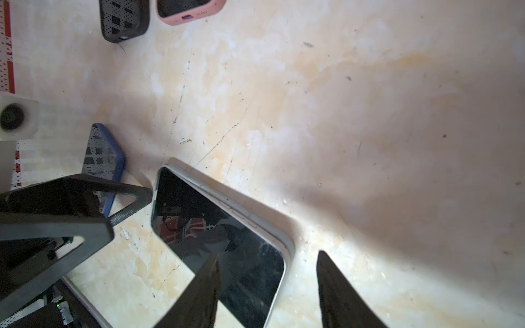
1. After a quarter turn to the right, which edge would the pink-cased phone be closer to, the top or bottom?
top
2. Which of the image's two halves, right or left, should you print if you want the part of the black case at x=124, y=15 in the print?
left
